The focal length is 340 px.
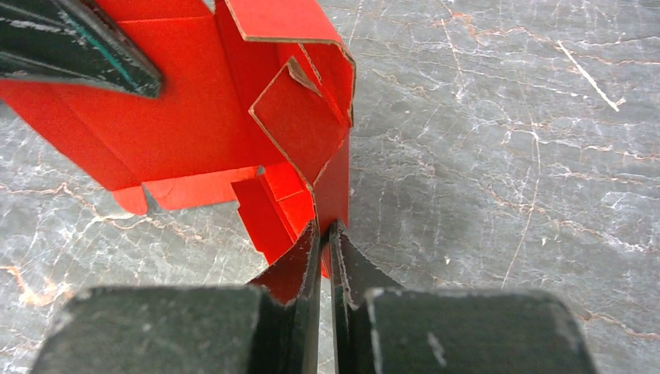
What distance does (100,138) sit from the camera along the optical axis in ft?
0.57

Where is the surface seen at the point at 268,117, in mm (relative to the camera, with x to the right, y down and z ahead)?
(-19, -22, 106)

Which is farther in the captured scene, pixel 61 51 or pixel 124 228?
pixel 124 228

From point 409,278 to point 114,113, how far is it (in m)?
0.18

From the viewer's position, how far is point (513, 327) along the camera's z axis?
1.24 inches

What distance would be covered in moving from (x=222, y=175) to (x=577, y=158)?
230 millimetres

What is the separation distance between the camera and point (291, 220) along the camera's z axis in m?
0.21

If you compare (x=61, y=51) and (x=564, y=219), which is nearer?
(x=61, y=51)

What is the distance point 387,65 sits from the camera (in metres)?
0.27

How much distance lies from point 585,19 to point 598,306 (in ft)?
0.71

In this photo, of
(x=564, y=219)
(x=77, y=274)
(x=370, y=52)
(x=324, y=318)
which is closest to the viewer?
(x=324, y=318)

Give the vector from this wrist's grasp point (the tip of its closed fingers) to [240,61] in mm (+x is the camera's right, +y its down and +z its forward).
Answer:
(-38, -73, 1)

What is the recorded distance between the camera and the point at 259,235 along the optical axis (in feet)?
0.71

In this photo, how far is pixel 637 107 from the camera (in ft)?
0.73

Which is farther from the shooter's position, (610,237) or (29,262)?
(29,262)

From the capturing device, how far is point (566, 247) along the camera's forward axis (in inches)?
7.63

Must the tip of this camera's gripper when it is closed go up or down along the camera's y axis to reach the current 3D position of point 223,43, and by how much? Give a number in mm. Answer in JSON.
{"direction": "up", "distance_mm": 78}

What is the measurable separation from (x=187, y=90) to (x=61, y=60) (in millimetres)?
47

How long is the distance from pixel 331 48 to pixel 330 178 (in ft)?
0.14

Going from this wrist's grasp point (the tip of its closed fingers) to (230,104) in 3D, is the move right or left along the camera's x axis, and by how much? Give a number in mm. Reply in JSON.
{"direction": "left", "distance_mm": 48}

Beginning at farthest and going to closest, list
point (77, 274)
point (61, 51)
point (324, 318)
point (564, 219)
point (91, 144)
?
point (77, 274), point (564, 219), point (91, 144), point (61, 51), point (324, 318)

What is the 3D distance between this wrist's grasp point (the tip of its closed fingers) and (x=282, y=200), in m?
0.07

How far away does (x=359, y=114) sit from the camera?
251 mm

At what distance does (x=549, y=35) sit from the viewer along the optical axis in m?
0.26

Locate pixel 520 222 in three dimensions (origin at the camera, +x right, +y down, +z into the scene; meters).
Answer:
(0.117, 0.021, 0.203)

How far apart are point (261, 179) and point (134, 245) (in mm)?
102

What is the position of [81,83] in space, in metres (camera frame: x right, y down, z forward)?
(-0.102, -0.043, 0.137)
